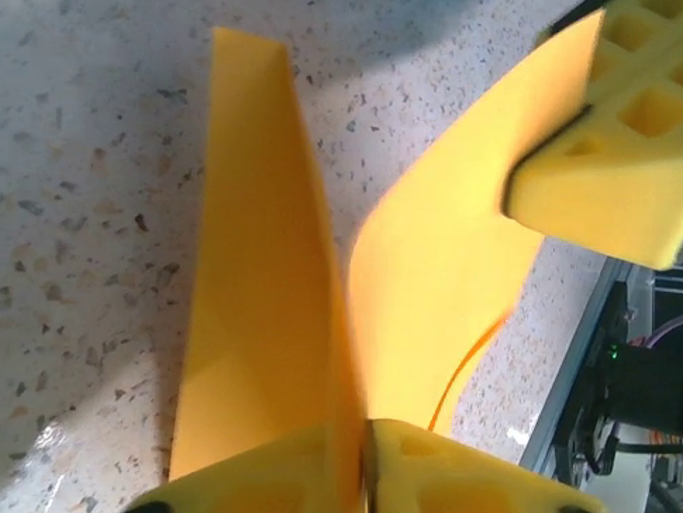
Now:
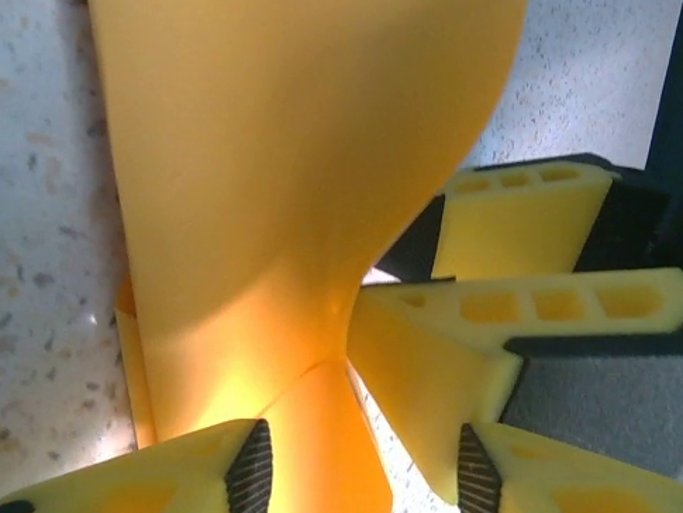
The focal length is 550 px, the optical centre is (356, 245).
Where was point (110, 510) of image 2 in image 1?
on the gripper
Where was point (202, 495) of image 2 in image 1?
on the gripper
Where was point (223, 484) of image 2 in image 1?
on the gripper
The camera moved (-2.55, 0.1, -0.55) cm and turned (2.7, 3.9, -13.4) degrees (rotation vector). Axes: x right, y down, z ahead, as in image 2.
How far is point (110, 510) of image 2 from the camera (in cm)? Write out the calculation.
Same point in image 1: it moves with the camera, so can't triangulate
Depth ≈ 6.6 cm
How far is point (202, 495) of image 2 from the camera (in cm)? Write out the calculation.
Same point in image 1: it moves with the camera, so can't triangulate
Depth ≈ 6.5 cm
